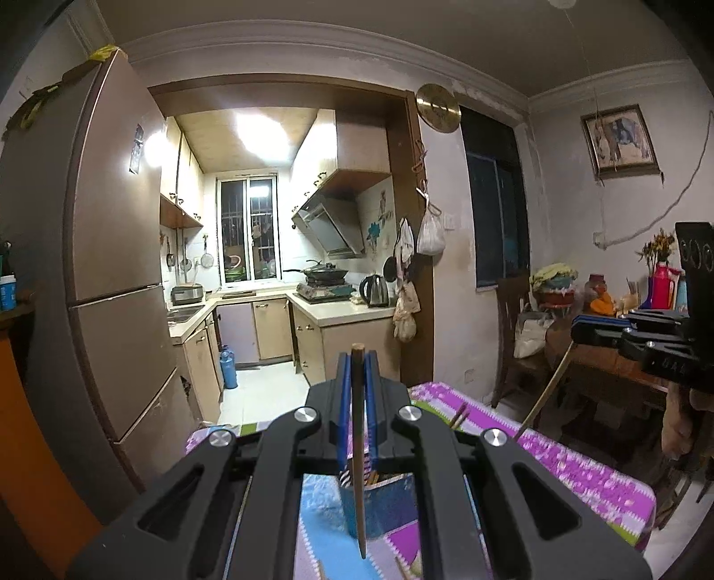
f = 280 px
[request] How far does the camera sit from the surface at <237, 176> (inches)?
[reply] 111.9 inches.
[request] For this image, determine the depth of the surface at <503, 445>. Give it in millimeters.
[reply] 61 millimeters.
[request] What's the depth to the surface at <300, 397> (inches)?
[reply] 82.2 inches.
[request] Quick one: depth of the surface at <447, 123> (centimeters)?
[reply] 129.2 centimeters.
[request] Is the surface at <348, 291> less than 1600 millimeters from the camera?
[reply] No.
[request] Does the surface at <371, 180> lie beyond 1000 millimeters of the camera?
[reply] Yes.
